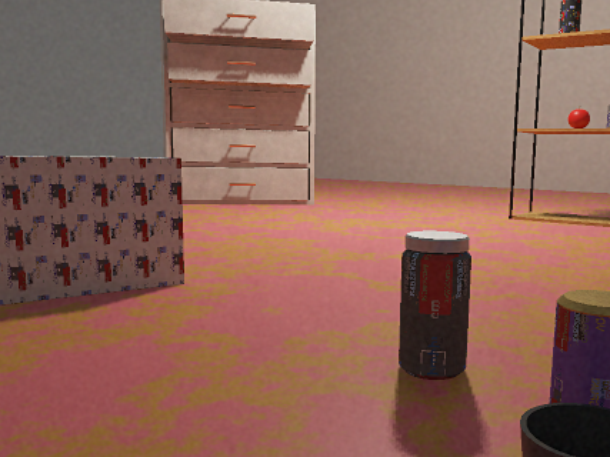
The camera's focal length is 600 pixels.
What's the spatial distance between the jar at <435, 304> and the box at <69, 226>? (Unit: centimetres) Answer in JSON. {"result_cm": 58.0}
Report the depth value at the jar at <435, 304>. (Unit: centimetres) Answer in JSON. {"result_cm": 55.7}
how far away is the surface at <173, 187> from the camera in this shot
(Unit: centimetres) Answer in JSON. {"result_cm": 97.4}
